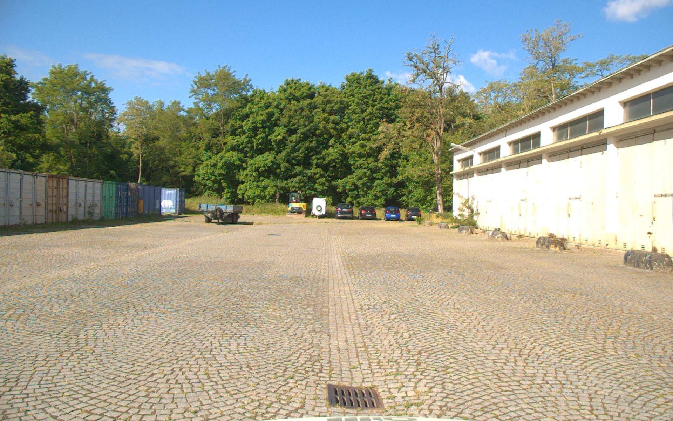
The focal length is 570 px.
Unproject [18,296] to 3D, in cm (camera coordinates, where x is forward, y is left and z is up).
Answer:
(899, 514, -136)

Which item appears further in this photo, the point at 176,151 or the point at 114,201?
the point at 176,151

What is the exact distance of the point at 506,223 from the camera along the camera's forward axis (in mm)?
31243

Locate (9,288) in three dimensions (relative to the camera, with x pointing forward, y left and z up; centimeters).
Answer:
(1010, 594, -138)

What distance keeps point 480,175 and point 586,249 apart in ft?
57.8

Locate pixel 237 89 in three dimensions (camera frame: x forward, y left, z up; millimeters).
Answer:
(74317, 13731, 14721)

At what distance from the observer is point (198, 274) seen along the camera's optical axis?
11.9 m

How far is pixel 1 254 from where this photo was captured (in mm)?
15009

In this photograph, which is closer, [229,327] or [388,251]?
[229,327]

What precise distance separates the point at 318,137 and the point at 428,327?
6810 centimetres

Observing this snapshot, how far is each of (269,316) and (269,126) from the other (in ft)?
214

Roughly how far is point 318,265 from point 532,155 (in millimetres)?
16251

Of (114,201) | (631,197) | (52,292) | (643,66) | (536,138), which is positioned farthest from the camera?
(114,201)

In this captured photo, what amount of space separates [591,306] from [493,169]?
2615 centimetres

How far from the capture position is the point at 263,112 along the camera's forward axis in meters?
71.8

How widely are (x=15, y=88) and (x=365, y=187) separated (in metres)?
41.8

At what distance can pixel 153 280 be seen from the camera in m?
10.8

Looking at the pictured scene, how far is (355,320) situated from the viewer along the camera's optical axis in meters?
7.83

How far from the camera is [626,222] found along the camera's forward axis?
1883cm

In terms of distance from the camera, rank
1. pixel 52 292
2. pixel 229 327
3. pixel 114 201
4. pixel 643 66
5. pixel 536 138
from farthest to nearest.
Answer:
1. pixel 114 201
2. pixel 536 138
3. pixel 643 66
4. pixel 52 292
5. pixel 229 327

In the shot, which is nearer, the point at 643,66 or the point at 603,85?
the point at 643,66

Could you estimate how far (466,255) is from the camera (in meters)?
17.1

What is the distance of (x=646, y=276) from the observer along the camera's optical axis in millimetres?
12105
